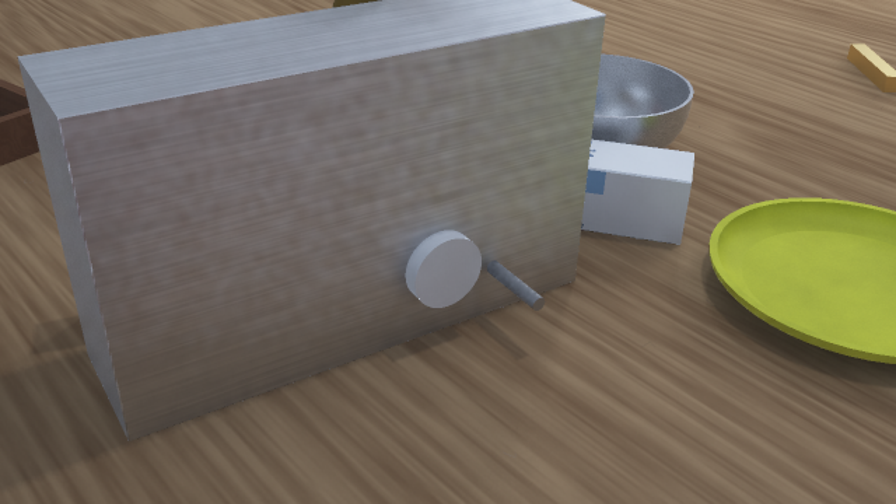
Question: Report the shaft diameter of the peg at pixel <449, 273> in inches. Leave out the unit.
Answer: 1.2

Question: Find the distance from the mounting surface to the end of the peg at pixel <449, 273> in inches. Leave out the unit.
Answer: 0.3

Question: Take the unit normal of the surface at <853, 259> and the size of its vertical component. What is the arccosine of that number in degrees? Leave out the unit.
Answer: 0

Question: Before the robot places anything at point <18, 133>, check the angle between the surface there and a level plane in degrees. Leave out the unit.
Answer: 90

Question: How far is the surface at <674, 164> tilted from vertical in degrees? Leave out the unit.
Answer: 90

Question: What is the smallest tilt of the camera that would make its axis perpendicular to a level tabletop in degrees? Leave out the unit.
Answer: 58

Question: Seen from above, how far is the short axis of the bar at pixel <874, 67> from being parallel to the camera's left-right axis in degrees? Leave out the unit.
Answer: 0

